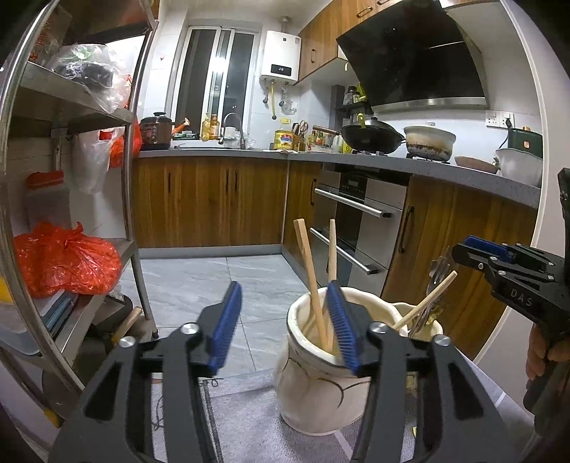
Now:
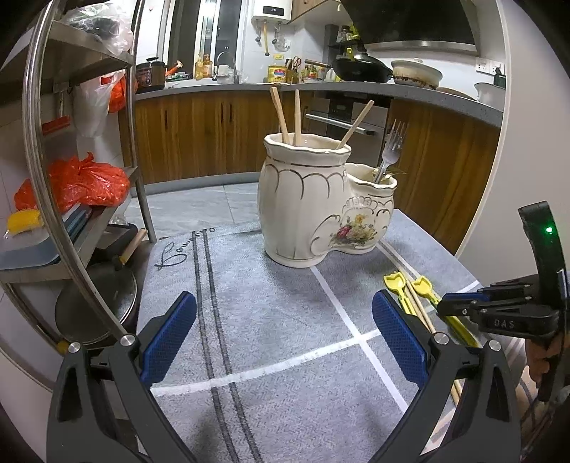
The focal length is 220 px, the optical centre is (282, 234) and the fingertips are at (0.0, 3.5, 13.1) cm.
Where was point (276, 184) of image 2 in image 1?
[305, 389]
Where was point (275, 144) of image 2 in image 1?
[310, 349]
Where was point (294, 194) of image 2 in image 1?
[328, 401]
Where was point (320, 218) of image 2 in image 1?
[354, 417]
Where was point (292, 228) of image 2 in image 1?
[320, 422]
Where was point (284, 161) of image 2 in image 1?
[319, 368]
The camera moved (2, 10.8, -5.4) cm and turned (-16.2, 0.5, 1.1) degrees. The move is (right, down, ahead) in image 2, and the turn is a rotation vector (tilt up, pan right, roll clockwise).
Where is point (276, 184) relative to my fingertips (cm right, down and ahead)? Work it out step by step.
Match in image 1: (305, 389)
Lens distortion: too large to triangulate
Depth ≈ 19.2 cm
Right of the camera = (x − centre x) × depth ÷ focal length = (276 − 282) × 19.2 ÷ 220 = -0.5 cm
Down from the camera = (y − centre y) × depth ÷ focal length = (184 − 234) × 19.2 ÷ 220 = -4.4 cm
From the fingertips = (right, down, depth) − fingertips = (-0.5, -4.4, 19.2) − (0.0, 3.5, 13.1) = (-0.5, -7.9, 6.1) cm
Between the fingers? no
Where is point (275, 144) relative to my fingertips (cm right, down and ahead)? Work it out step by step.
Match in image 1: (310, 349)
Lens distortion: too large to triangulate
Depth ≈ 17.7 cm
Right of the camera ≈ -0.5 cm
Down from the camera ≈ -7.7 cm
From the fingertips = (right, down, depth) − fingertips = (-0.5, -7.7, 17.7) − (0.0, 3.5, 13.1) = (-0.5, -11.2, 4.6) cm
Between the fingers? no
